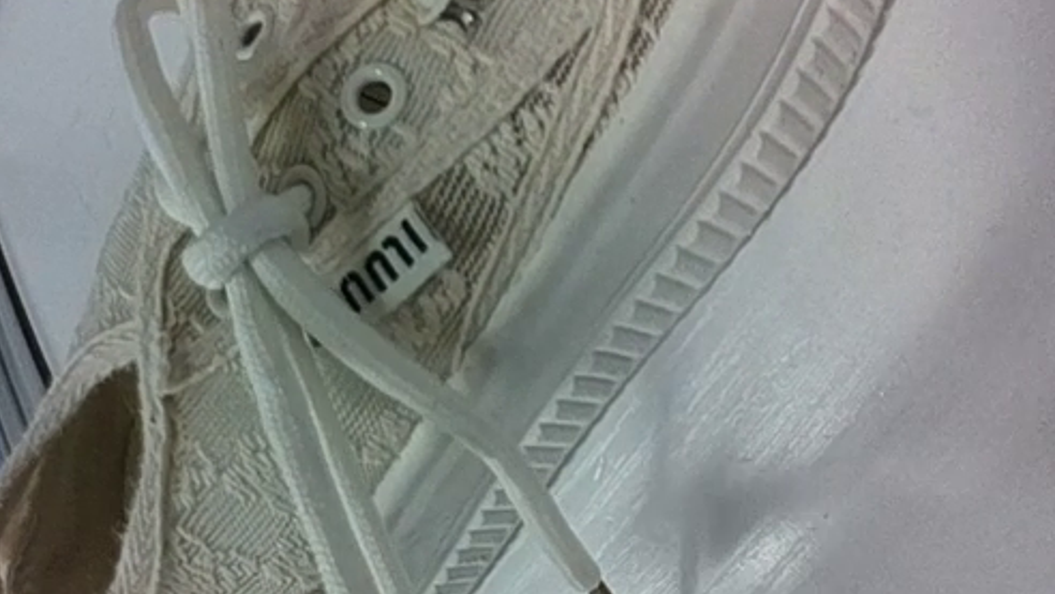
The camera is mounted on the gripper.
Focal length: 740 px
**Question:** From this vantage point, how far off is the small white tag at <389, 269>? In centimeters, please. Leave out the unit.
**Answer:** 8.5

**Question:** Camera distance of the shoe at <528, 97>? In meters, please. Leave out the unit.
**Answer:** 0.081

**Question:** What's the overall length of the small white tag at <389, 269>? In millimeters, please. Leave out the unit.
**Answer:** 13

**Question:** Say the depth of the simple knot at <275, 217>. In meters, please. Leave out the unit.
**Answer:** 0.083

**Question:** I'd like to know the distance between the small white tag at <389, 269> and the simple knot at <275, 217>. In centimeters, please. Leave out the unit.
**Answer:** 1.4

